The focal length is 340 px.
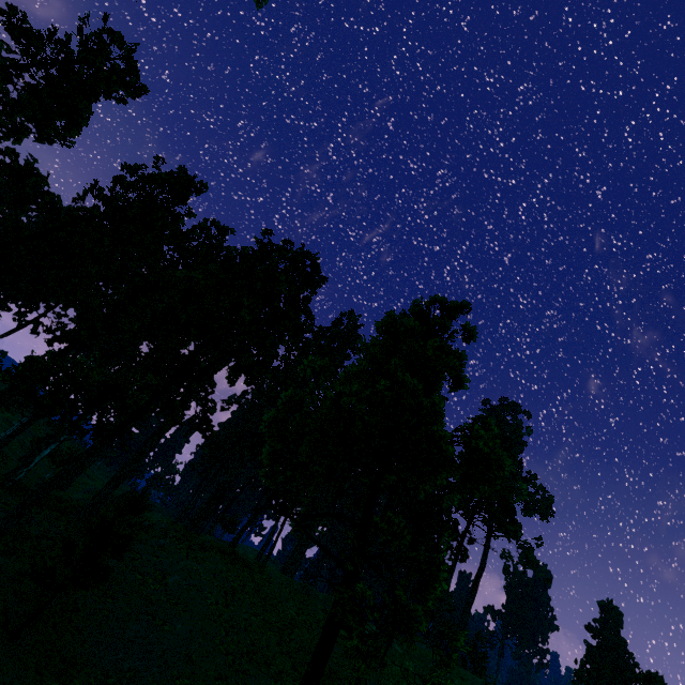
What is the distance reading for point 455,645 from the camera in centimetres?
737

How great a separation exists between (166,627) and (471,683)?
95.0 ft

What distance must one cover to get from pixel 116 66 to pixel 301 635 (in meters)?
52.9

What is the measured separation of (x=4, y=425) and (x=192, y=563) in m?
52.2

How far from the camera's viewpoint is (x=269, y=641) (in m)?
23.5

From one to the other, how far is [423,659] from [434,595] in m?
31.9

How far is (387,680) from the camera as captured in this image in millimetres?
26938

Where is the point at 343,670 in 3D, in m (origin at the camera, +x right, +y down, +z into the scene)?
(0.04, 24.39, 25.47)

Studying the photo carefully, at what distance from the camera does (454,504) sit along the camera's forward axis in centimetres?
1234

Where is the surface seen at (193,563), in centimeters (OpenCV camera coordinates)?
(-1057, 1565, 2425)

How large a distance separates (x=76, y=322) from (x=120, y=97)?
23077 millimetres

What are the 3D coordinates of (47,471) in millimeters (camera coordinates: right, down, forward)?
(-43935, 19216, 51031)

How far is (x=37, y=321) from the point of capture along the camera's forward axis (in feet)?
157

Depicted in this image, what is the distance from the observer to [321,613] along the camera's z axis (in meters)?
30.2

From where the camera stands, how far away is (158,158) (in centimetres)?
3297

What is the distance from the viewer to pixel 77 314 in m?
32.8

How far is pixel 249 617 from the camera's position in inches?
936

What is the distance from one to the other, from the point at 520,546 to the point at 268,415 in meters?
74.4
